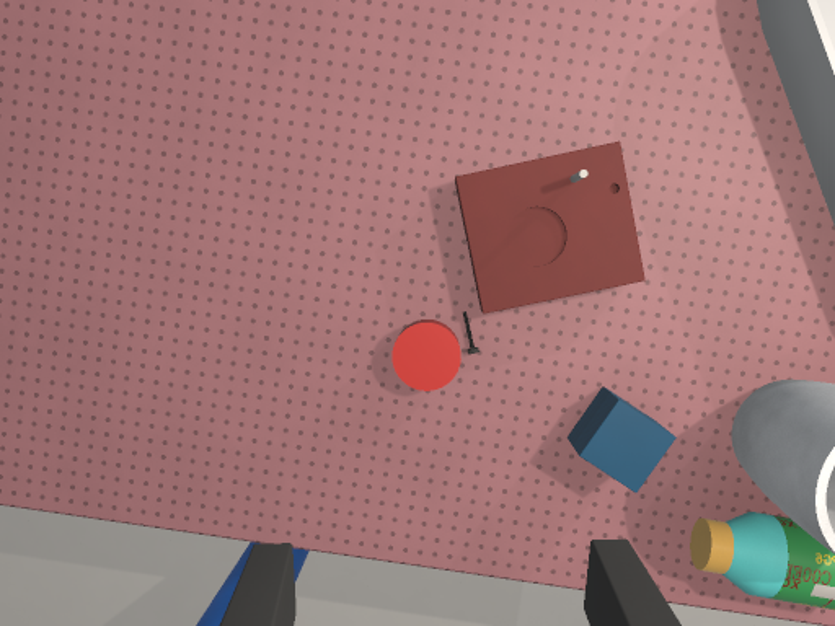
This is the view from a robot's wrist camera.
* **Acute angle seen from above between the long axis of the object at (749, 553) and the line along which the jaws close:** 9°
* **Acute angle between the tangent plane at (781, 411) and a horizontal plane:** 87°
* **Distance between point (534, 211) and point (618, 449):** 0.145 metres
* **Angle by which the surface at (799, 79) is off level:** 90°
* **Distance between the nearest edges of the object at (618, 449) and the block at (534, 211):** 0.061 metres
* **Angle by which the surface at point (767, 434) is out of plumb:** 3°
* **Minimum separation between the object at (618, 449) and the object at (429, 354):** 0.082 metres
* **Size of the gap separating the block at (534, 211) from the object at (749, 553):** 0.148 metres
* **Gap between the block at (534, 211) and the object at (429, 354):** 0.022 metres
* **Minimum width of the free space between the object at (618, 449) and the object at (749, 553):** 0.050 metres
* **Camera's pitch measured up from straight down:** 6°
